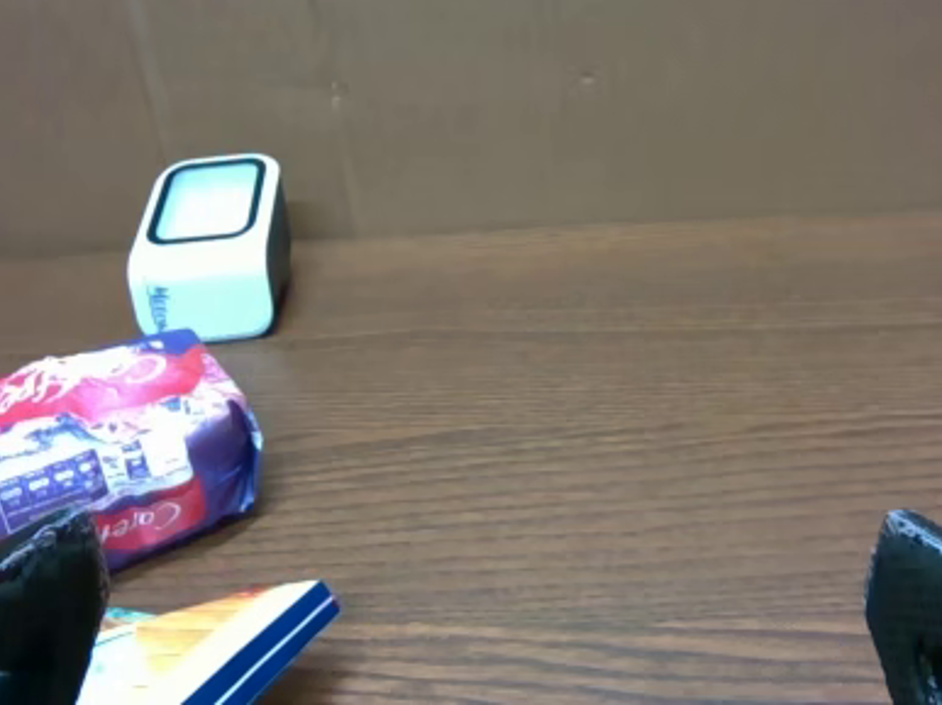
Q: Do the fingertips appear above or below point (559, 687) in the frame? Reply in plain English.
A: The fingertips appear above point (559, 687) in the frame.
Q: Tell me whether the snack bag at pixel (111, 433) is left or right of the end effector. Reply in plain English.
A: Left, I think.
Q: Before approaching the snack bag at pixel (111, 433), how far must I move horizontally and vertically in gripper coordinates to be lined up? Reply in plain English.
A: Go 15.3 centimeters left and 12.7 centimeters down.
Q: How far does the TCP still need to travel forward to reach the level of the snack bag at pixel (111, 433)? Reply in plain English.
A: Roughly 19.2 centimeters.
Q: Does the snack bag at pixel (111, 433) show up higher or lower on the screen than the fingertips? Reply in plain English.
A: In the photo, the snack bag at pixel (111, 433) appears higher than the fingertips.
